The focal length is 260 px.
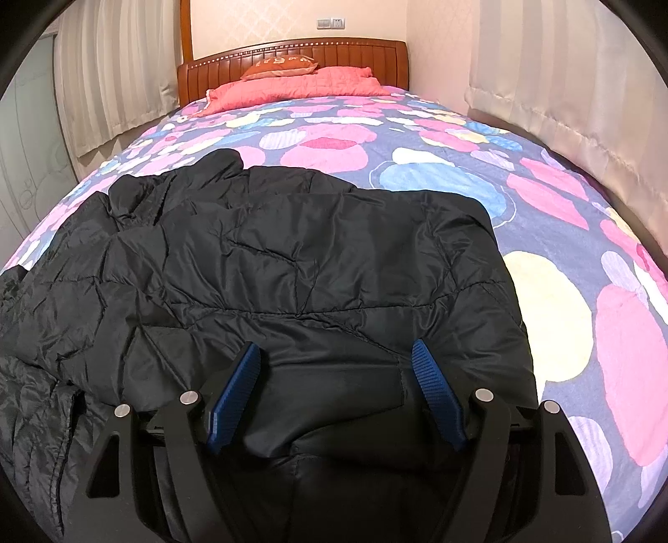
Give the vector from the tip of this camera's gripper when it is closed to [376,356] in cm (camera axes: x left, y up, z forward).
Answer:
(-1.6, 0.2, -1.8)

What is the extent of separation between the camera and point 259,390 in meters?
0.099

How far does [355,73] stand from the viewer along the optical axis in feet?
3.235

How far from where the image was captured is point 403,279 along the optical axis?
0.129 metres

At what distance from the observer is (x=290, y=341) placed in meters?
0.115

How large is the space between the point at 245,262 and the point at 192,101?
1.756m

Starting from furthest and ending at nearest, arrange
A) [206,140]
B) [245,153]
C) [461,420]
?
[206,140]
[245,153]
[461,420]

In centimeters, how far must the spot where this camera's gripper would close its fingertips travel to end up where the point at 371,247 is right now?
5.7

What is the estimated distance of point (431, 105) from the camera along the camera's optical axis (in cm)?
80.7

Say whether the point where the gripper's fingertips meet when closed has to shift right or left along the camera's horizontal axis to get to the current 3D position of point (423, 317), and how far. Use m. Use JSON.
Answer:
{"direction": "right", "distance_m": 0.040}

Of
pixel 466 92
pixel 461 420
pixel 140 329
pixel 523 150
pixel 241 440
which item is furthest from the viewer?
pixel 466 92

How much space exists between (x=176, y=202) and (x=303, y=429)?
228 millimetres

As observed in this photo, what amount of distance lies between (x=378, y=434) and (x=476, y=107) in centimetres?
89.8

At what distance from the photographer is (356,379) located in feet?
0.336

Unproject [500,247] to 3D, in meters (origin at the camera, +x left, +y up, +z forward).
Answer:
(-0.131, 0.027, 0.176)

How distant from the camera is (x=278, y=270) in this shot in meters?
0.135

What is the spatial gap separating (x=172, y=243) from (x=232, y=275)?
0.071m

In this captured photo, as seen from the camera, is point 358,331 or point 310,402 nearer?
point 310,402

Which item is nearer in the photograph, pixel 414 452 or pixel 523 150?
pixel 414 452

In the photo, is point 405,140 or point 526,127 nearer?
point 405,140

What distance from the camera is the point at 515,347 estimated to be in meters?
0.095

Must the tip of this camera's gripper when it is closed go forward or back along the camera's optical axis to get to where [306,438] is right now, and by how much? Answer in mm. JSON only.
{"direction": "back", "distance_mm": 43}

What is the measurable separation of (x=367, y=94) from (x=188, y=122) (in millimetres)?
817

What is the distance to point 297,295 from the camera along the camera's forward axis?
0.127m

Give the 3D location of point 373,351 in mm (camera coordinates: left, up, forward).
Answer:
(-16, -32, 112)

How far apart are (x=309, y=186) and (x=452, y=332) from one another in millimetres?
152

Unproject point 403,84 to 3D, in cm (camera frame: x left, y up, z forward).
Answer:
(-40.6, 122.9, 122.2)
